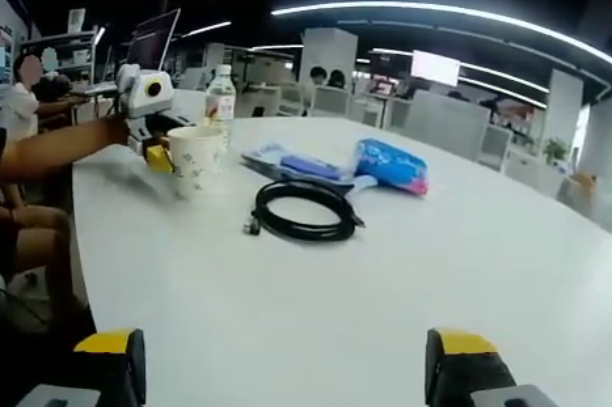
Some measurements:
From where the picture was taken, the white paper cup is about thirty-two centimetres away.
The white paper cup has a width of six centimetres.
